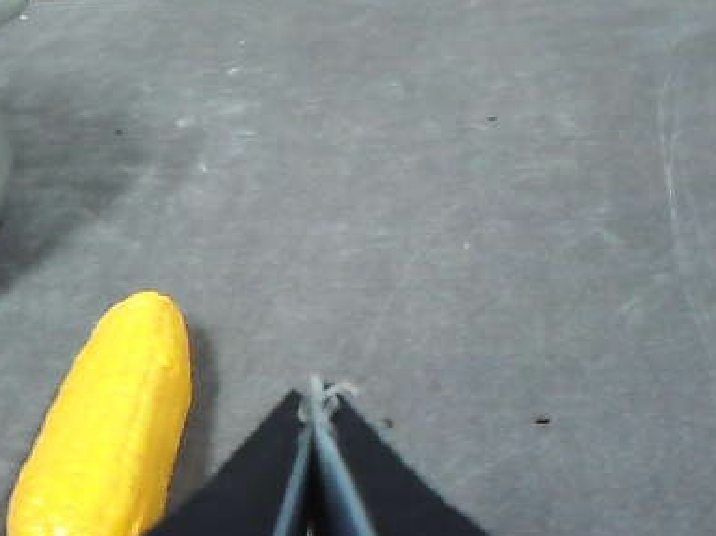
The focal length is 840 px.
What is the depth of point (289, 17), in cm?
66.7
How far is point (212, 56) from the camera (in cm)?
60.6
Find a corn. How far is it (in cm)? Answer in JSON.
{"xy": [93, 477], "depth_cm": 23.5}
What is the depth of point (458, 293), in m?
0.352
